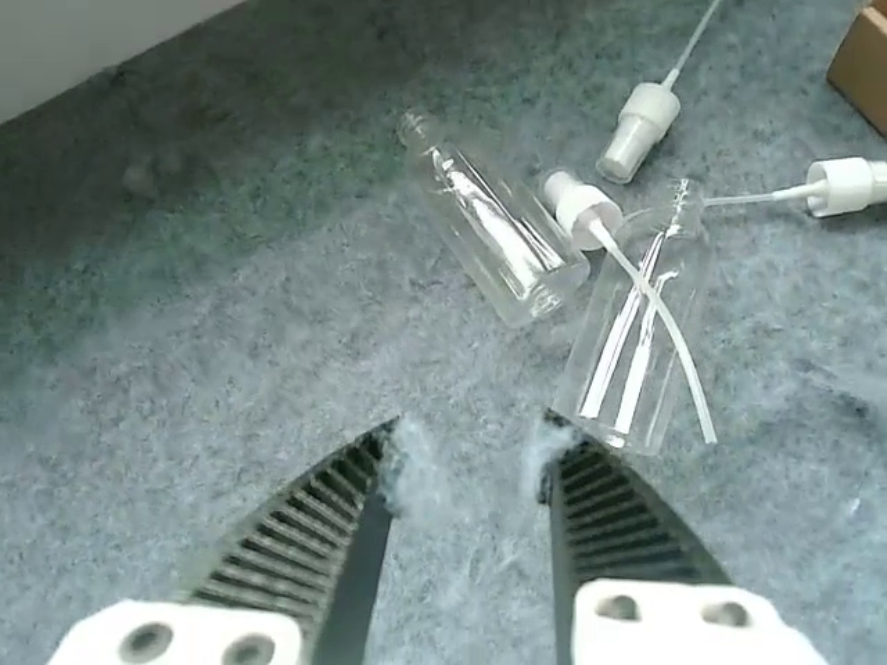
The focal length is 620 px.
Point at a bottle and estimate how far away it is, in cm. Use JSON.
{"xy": [521, 259], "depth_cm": 29.1}
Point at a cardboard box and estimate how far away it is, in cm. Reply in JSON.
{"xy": [857, 72], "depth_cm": 27.3}
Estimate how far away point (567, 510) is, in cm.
11.0
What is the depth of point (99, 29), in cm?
35.1
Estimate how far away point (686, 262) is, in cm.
27.6
